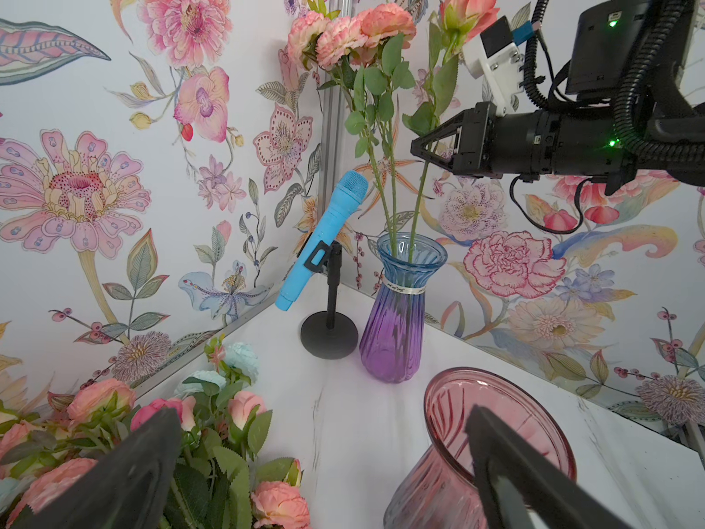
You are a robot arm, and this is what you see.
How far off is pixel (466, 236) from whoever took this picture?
The camera is 619 millimeters from pixel (466, 236).
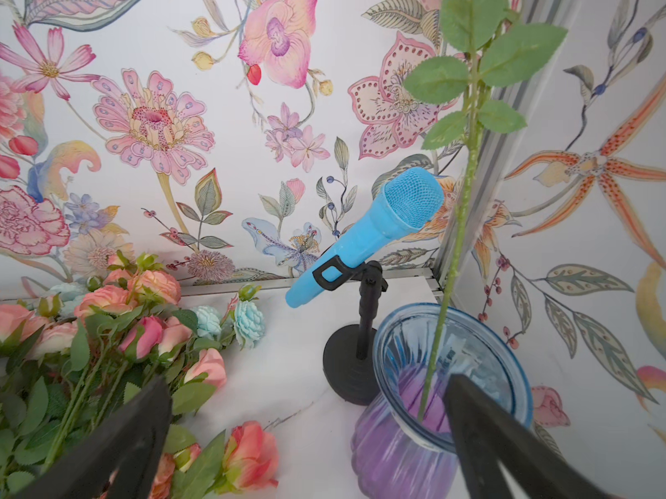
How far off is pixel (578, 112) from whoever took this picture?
The camera is 332 millimeters from pixel (578, 112).
